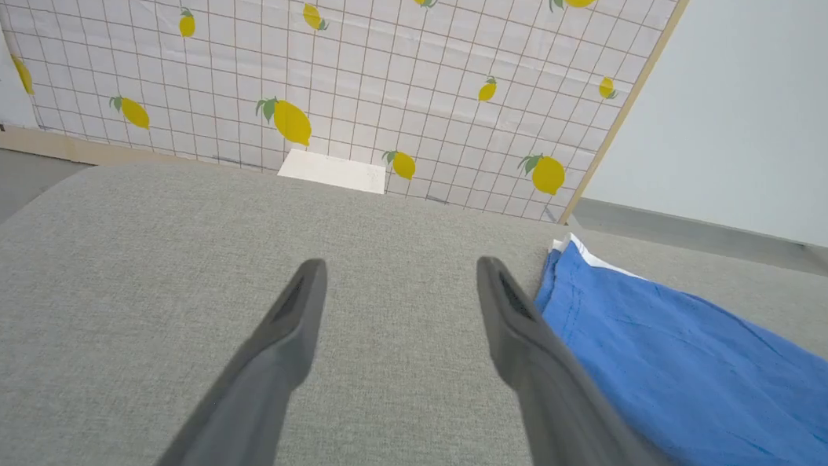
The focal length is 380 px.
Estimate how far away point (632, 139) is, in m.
1.00
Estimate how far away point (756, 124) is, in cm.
96.2
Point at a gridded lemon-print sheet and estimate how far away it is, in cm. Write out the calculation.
Position in the image: (355, 69)
Endpoints: (32, 97), (631, 97)
Span in pixels = 631 − 32 = 599 px
Real span ≈ 125.4 cm
Depth = focal length × real span / span in pixels = 380 × 125.4 / 599 = 79.6 cm
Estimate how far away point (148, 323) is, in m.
0.21
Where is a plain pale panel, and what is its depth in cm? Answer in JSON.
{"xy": [772, 108], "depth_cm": 93.5}
